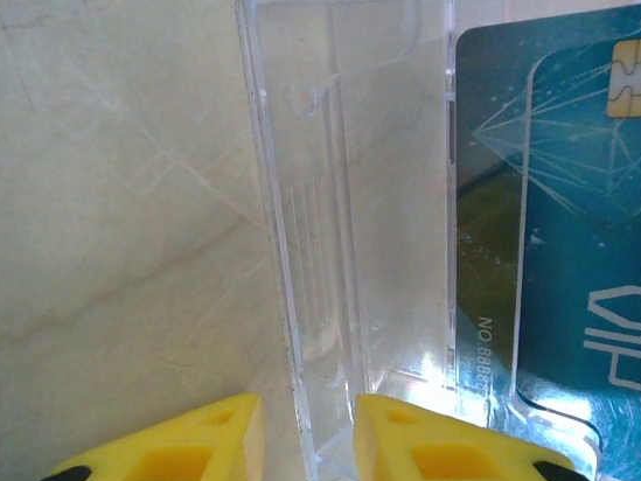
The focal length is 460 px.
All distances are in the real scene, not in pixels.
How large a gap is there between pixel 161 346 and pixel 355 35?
7.3 centimetres

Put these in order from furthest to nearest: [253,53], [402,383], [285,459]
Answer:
[402,383] > [285,459] > [253,53]

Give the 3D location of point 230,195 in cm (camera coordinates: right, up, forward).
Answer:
(-1.6, 0.8, 8.2)

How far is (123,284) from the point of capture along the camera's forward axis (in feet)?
0.233

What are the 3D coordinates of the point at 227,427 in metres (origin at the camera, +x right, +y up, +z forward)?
(-0.015, -0.030, 0.073)

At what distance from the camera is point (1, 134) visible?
0.184 feet

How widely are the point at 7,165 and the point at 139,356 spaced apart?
3.5cm

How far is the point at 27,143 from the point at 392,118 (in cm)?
7.9

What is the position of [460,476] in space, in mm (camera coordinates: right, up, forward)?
(22, -37, 72)

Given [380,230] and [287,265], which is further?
[380,230]

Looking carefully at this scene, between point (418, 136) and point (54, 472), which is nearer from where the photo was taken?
point (54, 472)

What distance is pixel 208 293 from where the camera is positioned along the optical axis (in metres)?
0.082

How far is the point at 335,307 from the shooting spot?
109 millimetres

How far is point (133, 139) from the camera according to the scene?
6.8 centimetres

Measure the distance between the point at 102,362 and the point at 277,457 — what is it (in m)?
0.051

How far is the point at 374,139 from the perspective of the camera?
108 millimetres

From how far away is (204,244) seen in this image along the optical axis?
3.16 inches

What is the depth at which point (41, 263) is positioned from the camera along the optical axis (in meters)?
0.062

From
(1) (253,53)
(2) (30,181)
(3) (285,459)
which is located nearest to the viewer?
(2) (30,181)

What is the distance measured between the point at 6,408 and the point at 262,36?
0.232 ft

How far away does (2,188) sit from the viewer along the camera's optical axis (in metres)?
0.057

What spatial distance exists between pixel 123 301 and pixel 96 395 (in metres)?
0.015

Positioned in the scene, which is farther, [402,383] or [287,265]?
[402,383]
